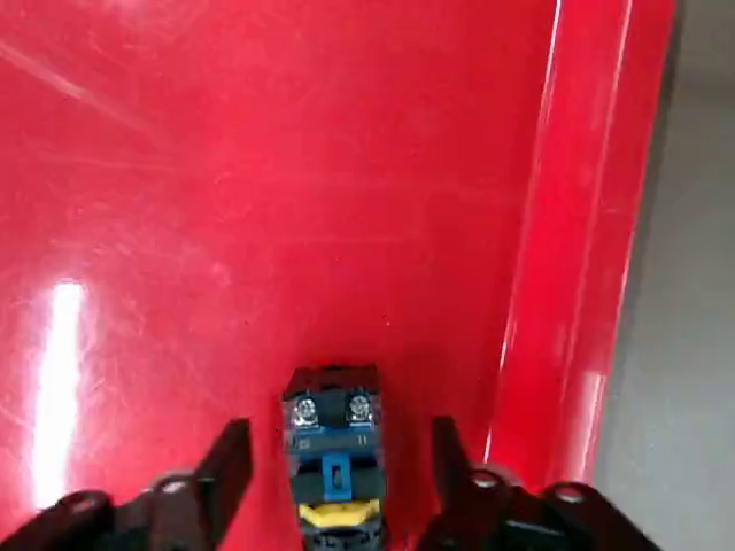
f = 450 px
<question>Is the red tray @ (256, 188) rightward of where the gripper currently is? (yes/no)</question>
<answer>no</answer>
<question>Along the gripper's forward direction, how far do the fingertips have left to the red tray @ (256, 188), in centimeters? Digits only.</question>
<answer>1.5</answer>
